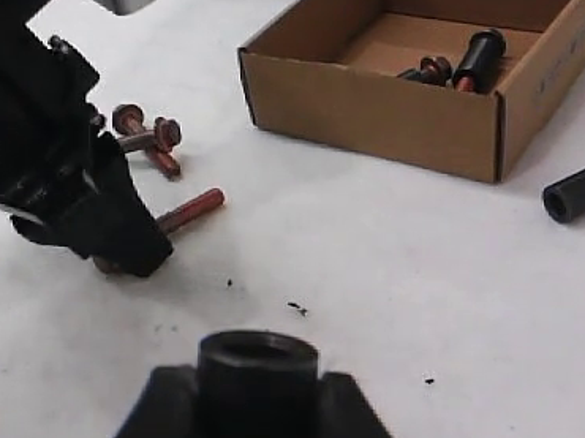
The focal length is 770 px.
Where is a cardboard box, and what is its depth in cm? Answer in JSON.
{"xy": [400, 3], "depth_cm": 51.7}
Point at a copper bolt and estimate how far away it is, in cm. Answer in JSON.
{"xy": [127, 119], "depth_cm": 45.7}
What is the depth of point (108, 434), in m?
0.298
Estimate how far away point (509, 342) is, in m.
0.297
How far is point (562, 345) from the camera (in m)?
0.292
